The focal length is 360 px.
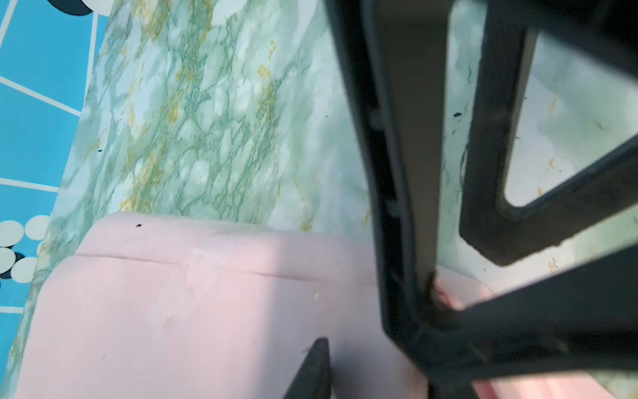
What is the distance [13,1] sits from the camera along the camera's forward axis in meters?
0.414

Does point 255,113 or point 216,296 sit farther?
point 255,113

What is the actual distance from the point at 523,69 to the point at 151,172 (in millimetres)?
306

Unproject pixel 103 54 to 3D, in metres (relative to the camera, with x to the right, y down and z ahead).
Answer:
(-0.240, -0.156, 0.432)

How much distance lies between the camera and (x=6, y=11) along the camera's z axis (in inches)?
16.22

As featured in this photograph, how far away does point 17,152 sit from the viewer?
429 mm

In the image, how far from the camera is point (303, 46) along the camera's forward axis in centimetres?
23.7

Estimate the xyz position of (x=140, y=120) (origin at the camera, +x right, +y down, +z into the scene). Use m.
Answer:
(-0.158, -0.070, 0.349)

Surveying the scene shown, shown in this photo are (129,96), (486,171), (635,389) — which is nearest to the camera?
(486,171)

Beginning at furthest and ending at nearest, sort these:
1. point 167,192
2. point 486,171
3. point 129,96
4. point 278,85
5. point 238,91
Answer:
point 129,96, point 167,192, point 238,91, point 278,85, point 486,171

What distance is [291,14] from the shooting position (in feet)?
0.819

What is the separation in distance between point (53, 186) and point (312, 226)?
0.379 metres

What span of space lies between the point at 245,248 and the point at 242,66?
18.6cm

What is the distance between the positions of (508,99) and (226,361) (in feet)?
0.349

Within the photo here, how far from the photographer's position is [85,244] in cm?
17.8

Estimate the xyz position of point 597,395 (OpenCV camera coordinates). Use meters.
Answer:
(0.096, 0.063, 0.118)

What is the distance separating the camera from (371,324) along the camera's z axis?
96 mm

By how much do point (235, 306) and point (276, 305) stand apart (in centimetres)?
1.6

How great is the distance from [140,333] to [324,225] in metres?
0.093

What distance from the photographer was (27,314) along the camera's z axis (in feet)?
1.345

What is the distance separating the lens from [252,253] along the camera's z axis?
0.124 metres

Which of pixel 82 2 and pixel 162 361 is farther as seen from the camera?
pixel 82 2

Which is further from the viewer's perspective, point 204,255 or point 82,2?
point 82,2
